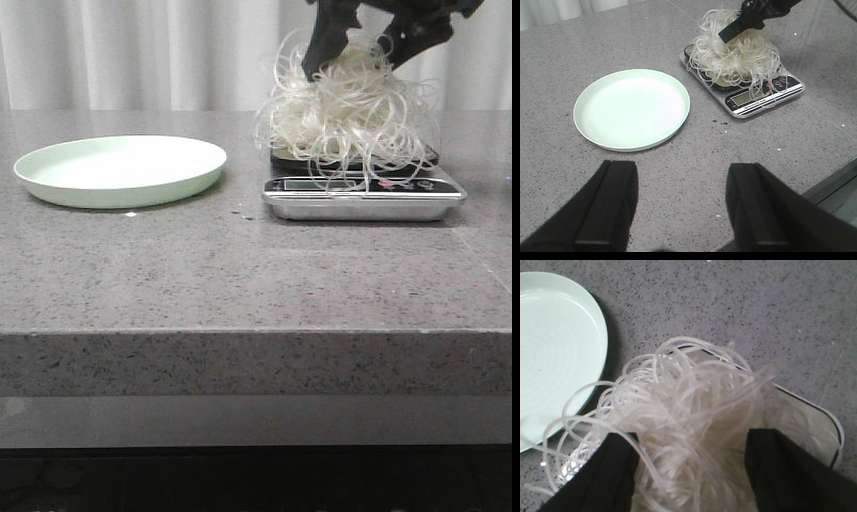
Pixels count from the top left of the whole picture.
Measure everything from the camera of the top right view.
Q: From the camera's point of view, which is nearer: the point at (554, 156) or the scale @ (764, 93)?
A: Pretty sure it's the point at (554, 156).
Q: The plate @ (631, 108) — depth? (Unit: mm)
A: Estimated at 458 millimeters.
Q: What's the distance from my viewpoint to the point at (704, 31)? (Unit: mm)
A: About 482 millimeters from the camera.
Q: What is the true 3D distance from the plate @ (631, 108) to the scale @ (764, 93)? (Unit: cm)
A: Looks like 21.8 centimeters.
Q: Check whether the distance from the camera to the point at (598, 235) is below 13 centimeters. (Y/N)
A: Y
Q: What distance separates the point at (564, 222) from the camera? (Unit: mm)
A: 77 millimeters, roughly.
